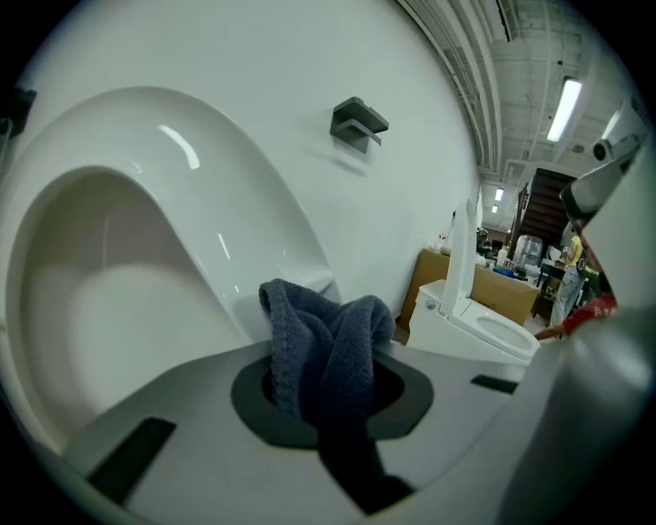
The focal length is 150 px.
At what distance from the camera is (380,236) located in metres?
0.677

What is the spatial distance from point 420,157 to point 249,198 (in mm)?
935

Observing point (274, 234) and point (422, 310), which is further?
point (422, 310)

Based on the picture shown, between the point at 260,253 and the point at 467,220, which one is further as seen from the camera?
the point at 467,220

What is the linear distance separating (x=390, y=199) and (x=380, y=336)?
2.229ft

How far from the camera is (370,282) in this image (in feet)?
2.413

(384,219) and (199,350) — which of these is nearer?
(199,350)

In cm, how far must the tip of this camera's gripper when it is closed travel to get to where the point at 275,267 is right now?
33.5

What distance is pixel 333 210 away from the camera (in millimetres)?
483

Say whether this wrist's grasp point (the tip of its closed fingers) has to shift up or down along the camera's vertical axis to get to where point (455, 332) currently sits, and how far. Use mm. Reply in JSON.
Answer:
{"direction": "down", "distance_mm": 265}

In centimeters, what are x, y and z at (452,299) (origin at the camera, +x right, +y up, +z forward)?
(52.1, -17.4, 53.0)

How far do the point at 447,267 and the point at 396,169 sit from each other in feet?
2.303

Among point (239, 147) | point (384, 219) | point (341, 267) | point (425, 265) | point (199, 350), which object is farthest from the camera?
point (425, 265)

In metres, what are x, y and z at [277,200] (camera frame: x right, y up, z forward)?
(-0.126, 0.145, 0.365)

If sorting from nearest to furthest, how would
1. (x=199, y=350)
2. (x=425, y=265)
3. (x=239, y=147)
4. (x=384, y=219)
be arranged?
1. (x=239, y=147)
2. (x=199, y=350)
3. (x=384, y=219)
4. (x=425, y=265)

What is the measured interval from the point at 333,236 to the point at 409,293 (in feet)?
2.945

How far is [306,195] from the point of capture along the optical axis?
0.415 m

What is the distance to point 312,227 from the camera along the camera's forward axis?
17.84 inches

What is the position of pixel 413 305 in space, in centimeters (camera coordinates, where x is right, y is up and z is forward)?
(65.0, -35.4, 105.2)

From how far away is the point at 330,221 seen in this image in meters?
0.491

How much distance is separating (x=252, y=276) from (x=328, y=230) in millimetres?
268

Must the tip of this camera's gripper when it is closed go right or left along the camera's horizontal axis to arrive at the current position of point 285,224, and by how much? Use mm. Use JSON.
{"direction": "left", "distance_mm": 119}

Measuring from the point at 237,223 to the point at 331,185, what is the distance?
294mm

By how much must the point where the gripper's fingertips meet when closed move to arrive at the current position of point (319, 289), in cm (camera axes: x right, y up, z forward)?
(-3.6, -5.7, 42.1)

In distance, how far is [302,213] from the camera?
1.380 ft

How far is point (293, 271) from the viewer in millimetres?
449

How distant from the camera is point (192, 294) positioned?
0.956ft
